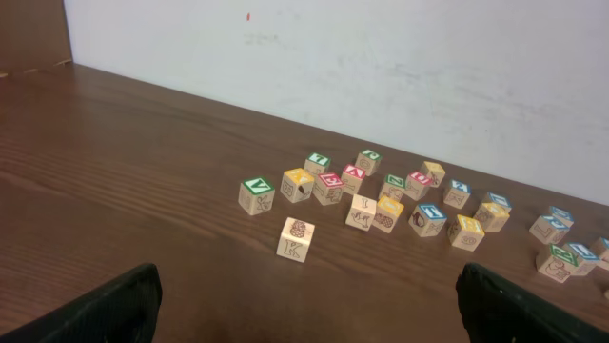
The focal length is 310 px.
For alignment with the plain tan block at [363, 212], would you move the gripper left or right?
right

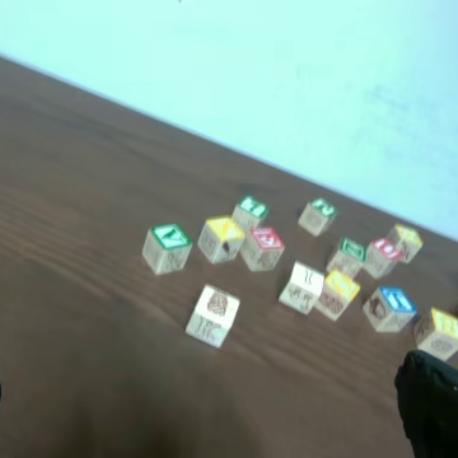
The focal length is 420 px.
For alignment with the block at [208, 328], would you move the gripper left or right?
right

